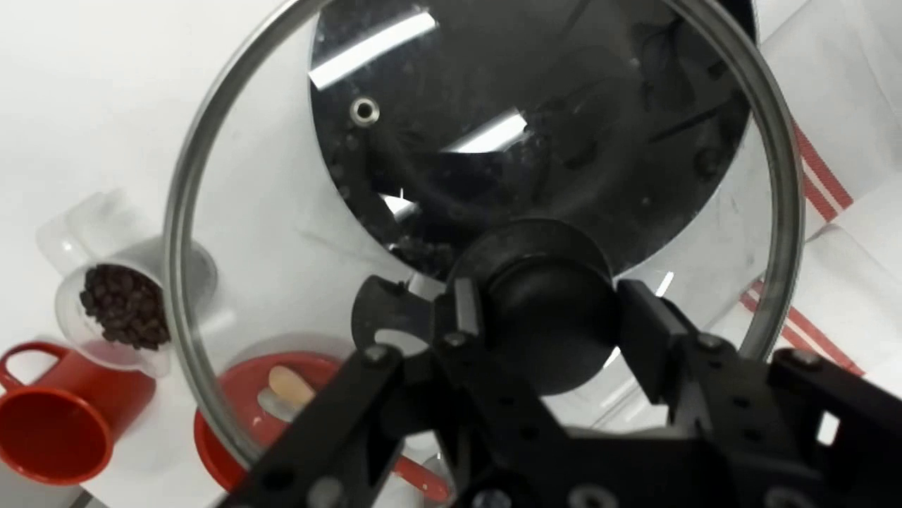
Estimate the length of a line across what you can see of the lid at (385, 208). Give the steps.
True span ≈ 25.1 cm
Endpoints: (167, 253), (789, 125)
Span in the image = √((789 − 167)² + (253 − 125)²) = 635 px
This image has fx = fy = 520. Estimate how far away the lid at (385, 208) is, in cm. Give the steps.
Distance = focal length × true span ÷ span in the image = 520 × 25.1 ÷ 635 = 20.6 cm
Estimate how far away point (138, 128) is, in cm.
39.3
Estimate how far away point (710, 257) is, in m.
0.43
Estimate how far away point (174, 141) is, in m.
0.40
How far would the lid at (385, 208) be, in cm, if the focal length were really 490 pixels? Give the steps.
Distance = focal length × true span ÷ span in the image = 490 × 25.1 ÷ 635 = 19.4 cm
